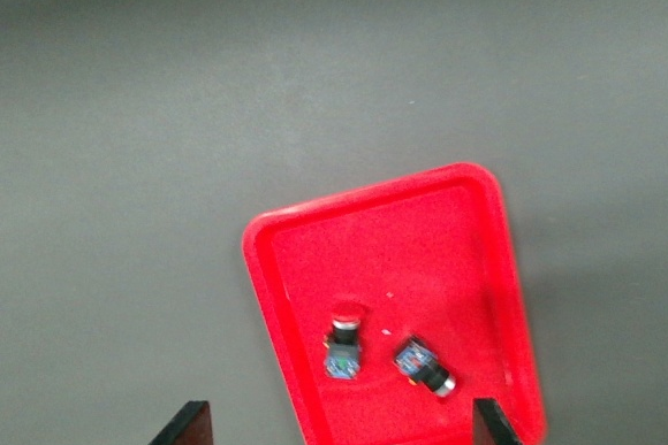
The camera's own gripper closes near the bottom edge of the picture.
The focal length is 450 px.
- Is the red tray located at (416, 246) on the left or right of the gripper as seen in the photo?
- My answer: right.
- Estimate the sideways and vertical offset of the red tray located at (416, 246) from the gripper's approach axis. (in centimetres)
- To center the red tray located at (416, 246) on the tool axis, the gripper moves 5.6 centimetres right and 4.9 centimetres up.
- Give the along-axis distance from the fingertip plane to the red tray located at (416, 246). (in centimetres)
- The red tray located at (416, 246) is 31.5 centimetres ahead.
